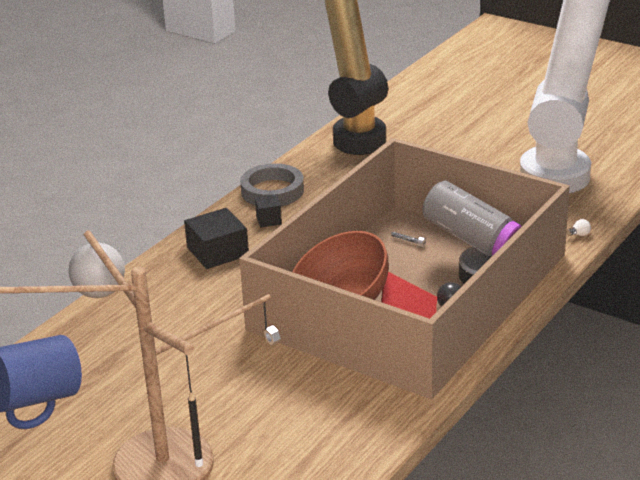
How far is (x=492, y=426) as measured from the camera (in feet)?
8.889

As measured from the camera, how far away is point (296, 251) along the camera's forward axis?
77.16 inches

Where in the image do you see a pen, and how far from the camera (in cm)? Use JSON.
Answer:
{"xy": [195, 429], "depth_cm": 155.0}

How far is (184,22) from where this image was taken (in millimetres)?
4372

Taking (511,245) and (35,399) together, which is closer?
(35,399)

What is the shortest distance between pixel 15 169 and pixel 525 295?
208.0 cm

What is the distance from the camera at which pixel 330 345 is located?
1.831 m

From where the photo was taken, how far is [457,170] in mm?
2077

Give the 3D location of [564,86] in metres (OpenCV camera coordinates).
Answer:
(0.378, -0.237, 2.116)

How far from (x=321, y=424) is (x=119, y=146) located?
2.172 metres

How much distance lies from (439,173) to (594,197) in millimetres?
272

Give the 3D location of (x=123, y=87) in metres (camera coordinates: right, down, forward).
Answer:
(-0.588, -0.457, 4.097)

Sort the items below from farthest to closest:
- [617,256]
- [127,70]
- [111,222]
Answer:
[127,70]
[111,222]
[617,256]

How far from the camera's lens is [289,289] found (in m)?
1.825

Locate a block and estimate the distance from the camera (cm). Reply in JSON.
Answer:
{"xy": [268, 211], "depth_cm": 213.5}

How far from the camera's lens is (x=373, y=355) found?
5.882ft

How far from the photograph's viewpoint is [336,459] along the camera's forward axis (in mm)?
1679

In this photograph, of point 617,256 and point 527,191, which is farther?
point 617,256

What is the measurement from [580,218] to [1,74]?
2541 mm
